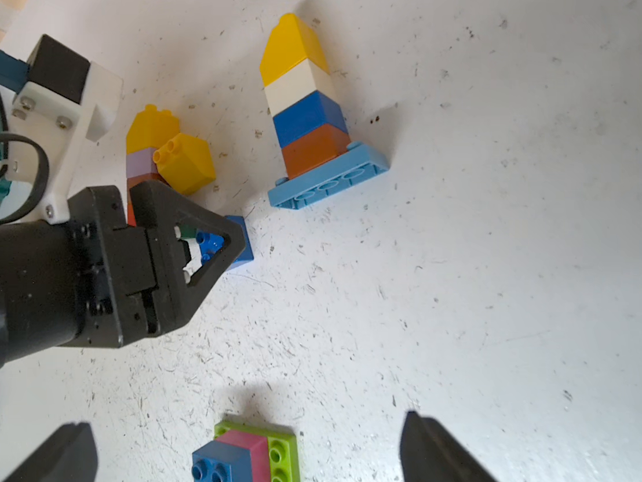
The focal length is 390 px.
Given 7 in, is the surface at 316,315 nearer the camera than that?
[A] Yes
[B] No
B
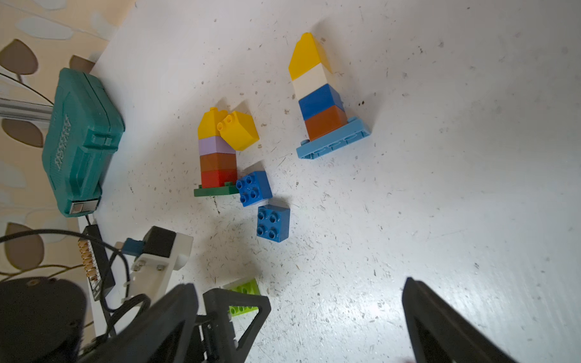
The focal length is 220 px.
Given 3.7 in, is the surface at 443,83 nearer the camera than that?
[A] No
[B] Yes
A
